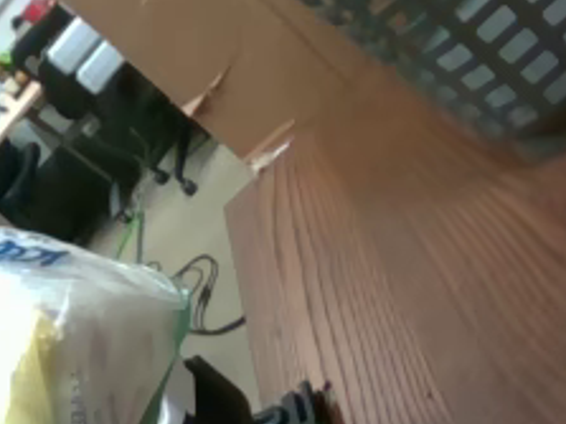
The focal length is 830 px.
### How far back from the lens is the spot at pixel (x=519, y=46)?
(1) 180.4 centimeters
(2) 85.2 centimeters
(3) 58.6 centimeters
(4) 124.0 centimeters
3

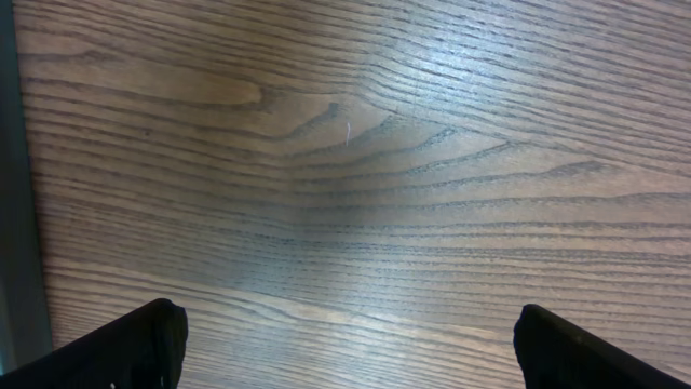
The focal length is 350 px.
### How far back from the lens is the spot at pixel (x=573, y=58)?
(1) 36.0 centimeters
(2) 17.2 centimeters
2

